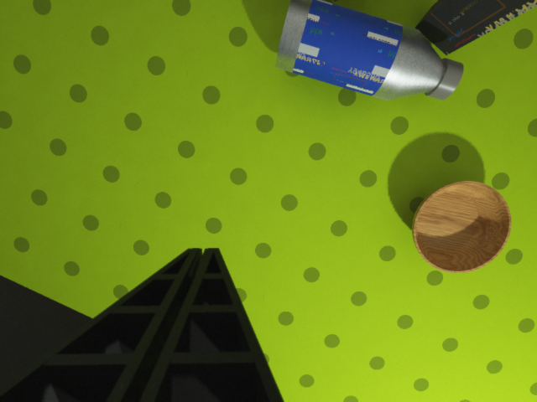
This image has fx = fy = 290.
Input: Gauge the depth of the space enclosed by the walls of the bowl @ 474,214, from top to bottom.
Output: about 2 cm
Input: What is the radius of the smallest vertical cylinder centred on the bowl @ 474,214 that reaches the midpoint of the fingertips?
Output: about 20 cm
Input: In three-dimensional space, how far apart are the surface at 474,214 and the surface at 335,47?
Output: about 21 cm
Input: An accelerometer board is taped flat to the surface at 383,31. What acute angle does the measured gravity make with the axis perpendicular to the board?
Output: about 23°
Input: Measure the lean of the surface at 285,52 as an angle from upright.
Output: about 42°
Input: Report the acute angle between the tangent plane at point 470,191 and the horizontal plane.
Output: about 57°
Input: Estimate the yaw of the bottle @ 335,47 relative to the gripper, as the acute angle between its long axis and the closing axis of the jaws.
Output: about 17°
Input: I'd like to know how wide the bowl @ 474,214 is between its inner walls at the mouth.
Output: about 8 cm
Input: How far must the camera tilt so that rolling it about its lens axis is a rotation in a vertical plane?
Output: about 80°
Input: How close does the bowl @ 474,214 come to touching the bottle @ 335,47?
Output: about 7 cm
